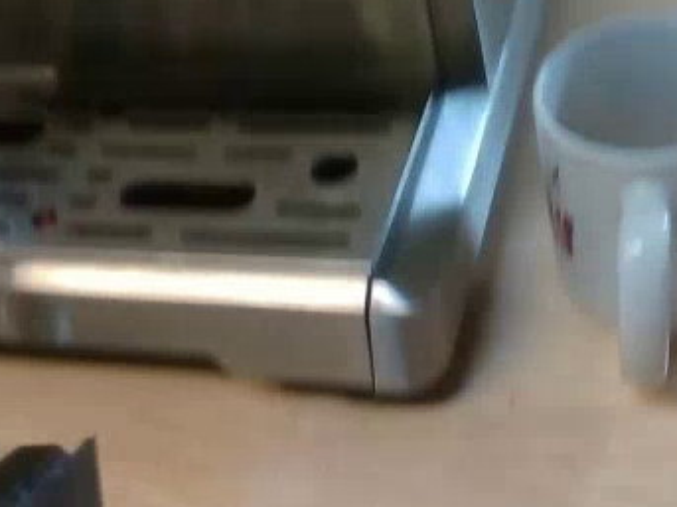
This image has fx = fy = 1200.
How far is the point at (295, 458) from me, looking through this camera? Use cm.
About 32 cm
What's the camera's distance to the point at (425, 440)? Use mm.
About 316 mm
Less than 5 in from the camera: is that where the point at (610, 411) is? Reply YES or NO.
NO
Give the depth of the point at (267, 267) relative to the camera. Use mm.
About 321 mm
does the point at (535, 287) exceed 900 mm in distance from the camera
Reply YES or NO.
NO
